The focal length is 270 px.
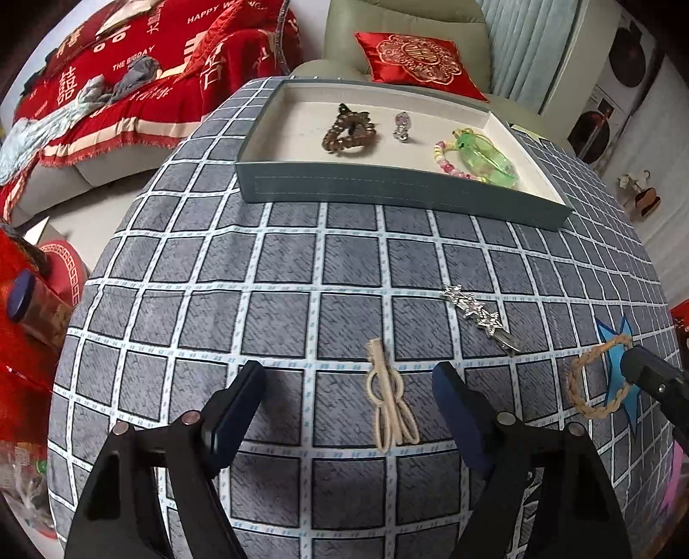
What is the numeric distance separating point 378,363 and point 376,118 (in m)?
0.27

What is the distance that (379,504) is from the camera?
0.09 m

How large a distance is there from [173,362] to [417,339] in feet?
0.44

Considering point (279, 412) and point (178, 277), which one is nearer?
point (279, 412)

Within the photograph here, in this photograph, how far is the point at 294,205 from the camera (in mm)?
176

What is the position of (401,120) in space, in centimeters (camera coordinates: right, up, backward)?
(5.1, 16.3, -20.7)

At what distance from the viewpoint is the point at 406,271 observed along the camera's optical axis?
0.16 meters

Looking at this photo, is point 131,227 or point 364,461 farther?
point 131,227

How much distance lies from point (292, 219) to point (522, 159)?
0.28 metres

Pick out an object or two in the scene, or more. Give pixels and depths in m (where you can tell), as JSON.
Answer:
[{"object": "beige hair clip", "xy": [389, 404], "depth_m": 0.119}, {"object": "silver star clip", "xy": [478, 311], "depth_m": 0.141}, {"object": "checked worktop", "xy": [280, 266], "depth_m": 0.150}, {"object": "braided brown bracelet", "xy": [596, 378]}]

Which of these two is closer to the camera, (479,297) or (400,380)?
(400,380)

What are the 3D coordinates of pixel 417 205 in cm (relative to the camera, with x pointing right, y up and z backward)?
(5.1, 6.5, -18.3)

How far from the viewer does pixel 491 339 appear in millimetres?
140

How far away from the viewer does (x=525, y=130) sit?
35.9 centimetres

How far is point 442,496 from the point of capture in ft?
0.32

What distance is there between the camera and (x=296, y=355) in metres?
0.13

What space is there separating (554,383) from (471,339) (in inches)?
2.91

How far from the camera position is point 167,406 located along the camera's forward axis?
106mm
